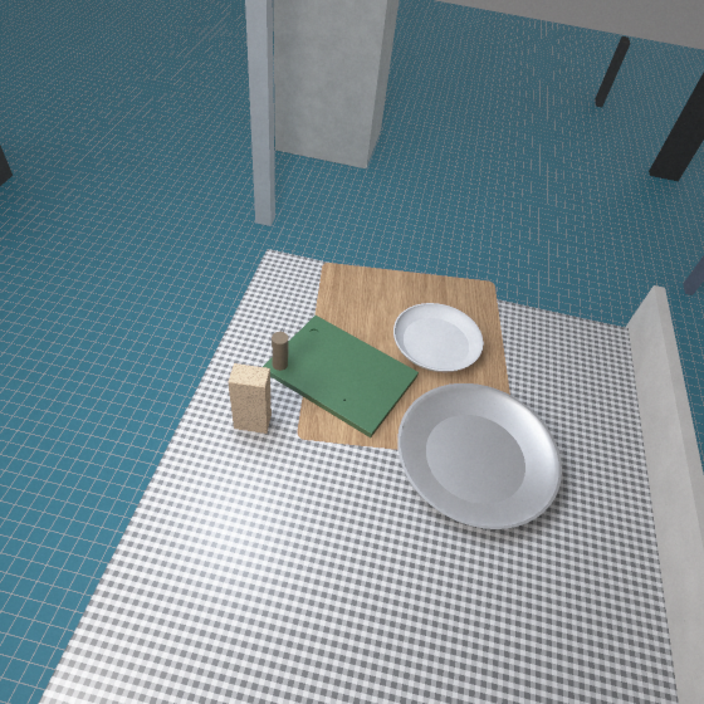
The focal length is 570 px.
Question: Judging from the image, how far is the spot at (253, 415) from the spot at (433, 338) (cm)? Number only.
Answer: 37.0

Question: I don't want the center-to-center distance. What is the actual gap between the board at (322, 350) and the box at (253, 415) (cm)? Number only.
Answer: 5.9

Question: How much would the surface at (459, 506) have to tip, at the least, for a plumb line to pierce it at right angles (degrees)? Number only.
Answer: 20

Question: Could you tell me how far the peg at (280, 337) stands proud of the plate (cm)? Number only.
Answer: 6.8

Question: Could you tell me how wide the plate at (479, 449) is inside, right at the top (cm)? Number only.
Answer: 24.3

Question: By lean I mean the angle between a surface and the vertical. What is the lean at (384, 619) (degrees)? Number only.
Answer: 90

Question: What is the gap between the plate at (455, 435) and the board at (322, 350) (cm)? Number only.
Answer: 2.8

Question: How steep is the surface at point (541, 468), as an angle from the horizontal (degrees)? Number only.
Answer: 22

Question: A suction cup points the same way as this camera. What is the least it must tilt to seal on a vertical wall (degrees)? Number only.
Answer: 50

